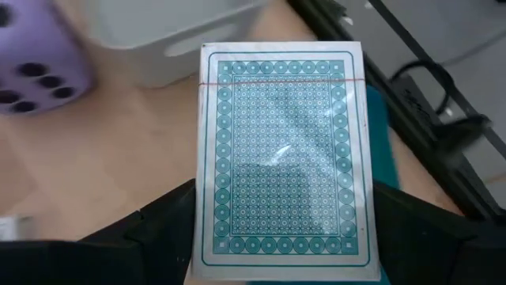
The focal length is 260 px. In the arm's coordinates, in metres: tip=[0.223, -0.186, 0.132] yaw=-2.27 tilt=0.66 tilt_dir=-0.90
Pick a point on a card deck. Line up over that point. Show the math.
Card deck: at (281, 154)
Going straight down, the gripper lands at: (278, 186)
Offset right in the image ≈ -0.003 m
Offset up in the image ≈ 0.010 m
Image right, in the arm's axes = (cos(yaw), sin(yaw)) = (cos(-2.27), sin(-2.27)) = (-0.644, -0.765)
Image up, in the arm's axes = (-sin(yaw), cos(yaw)) = (0.765, -0.644)
Move = offset right × image right + offset up × image up = -0.003 × (-0.644, -0.765) + 0.010 × (0.765, -0.644) = (0.010, -0.004) m
New position = tip + move = (0.223, -0.186) + (0.010, -0.004) = (0.233, -0.190) m
Distance to move = √(0.010² + (-0.004)²) = 0.011 m
Lined up to begin with (within 0.02 m)? 0.011 < 0.02, so yes
